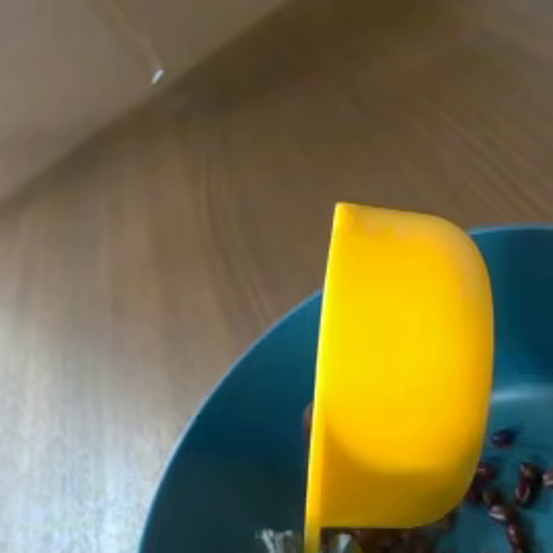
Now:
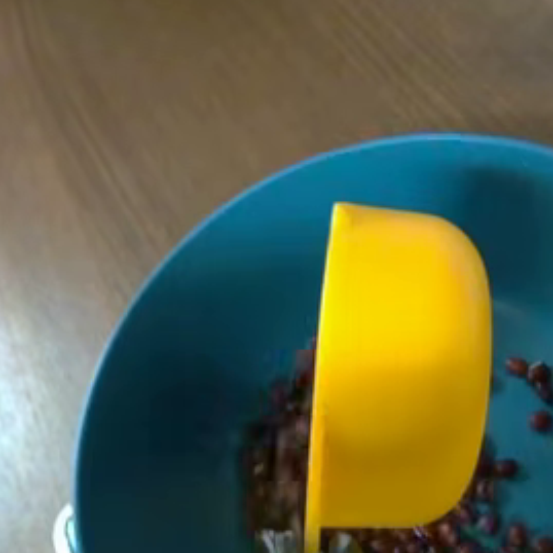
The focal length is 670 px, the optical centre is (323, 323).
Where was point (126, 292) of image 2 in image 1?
hidden
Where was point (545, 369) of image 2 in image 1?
out of view
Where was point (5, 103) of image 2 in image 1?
[184, 249]
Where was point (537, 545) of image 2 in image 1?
out of view
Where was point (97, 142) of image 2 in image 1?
[250, 276]
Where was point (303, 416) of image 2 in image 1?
hidden
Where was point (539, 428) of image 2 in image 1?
out of view
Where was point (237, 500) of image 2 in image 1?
out of view
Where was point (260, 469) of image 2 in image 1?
out of view
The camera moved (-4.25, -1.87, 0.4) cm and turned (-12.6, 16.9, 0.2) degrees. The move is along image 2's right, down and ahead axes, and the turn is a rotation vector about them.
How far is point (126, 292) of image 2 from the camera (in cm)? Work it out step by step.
In image 1: hidden, so can't triangulate
Depth by eye: about 33.5 cm
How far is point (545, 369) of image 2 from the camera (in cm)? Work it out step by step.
In image 1: out of view, so can't triangulate
Depth by eye: about 21.4 cm
